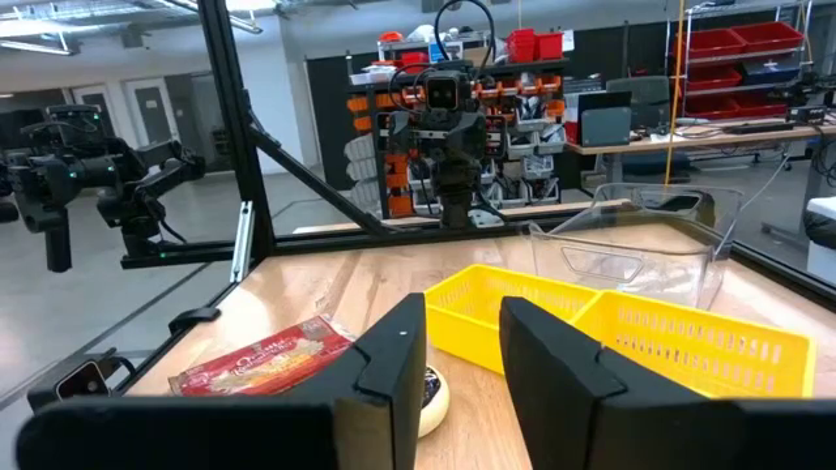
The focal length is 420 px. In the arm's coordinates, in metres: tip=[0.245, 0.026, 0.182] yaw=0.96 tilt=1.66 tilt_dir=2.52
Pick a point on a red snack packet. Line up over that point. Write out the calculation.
Red snack packet: pixel (268, 366)
Spot straight below the gripper: below the picture
Gap right in the picture ≈ -0.178 m
Gap up in the picture ≈ 0.261 m
Picture right, in the arm's axes = (cos(yaw), sin(yaw)) = (cos(0.96), sin(0.96)) = (0.574, 0.819)
Picture up, in the arm's axes = (-sin(yaw), cos(yaw)) = (-0.819, 0.574)
Move = gap right · picture right + gap up · picture up = -0.178 · (0.574, 0.819) + 0.261 · (-0.819, 0.574) = (-0.316, 0.004) m
Goal = tip + move = (0.245, 0.026) + (-0.316, 0.004) = (-0.071, 0.030) m
Distance to move = √((-0.316)² + 0.004²) = 0.316 m
Already lined up (within 0.02 m)? 0.316 ≥ 0.02, so no
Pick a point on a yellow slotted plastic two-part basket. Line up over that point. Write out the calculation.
Yellow slotted plastic two-part basket: pixel (726, 357)
Spot straight below the gripper: below the picture
Gap right in the picture ≈ 0.213 m
Gap up in the picture ≈ 0.189 m
Picture right, in the arm's axes = (cos(yaw), sin(yaw)) = (cos(0.96), sin(0.96)) = (0.574, 0.819)
Picture up, in the arm's axes = (-sin(yaw), cos(yaw)) = (-0.819, 0.574)
Move = gap right · picture right + gap up · picture up = 0.213 · (0.574, 0.819) + 0.189 · (-0.819, 0.574) = (-0.033, 0.283) m
Goal = tip + move = (0.245, 0.026) + (-0.033, 0.283) = (0.212, 0.309) m
Distance to move = √((-0.033)² + 0.283²) = 0.285 m
Already lined up (within 0.02 m)? 0.285 ≥ 0.02, so no
